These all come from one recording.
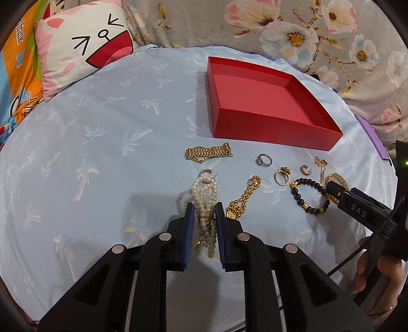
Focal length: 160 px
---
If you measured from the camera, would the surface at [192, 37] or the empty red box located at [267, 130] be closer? The empty red box located at [267, 130]
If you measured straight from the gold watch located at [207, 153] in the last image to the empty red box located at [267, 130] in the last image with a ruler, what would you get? 0.091 metres
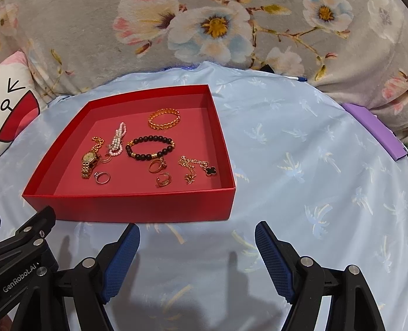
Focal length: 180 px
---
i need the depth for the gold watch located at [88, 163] 0.211 metres
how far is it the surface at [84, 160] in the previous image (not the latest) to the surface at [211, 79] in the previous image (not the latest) 0.240 metres
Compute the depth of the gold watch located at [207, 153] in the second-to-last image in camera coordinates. 0.187 metres
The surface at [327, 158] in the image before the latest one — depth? 0.225 metres
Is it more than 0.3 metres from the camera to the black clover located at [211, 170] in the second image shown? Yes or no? No
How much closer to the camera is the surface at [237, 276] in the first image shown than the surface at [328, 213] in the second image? 0.059 metres
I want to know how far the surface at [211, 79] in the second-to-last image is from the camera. 0.248 metres
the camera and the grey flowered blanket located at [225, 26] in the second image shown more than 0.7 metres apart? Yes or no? No
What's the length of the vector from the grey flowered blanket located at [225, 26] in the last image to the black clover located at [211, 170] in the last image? 0.388 metres
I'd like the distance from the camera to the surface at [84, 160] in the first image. 0.164 metres
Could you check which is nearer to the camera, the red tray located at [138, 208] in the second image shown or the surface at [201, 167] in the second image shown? The red tray located at [138, 208] in the second image shown
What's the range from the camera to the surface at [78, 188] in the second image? 0.200 metres
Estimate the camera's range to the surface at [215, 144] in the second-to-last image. 0.205 metres
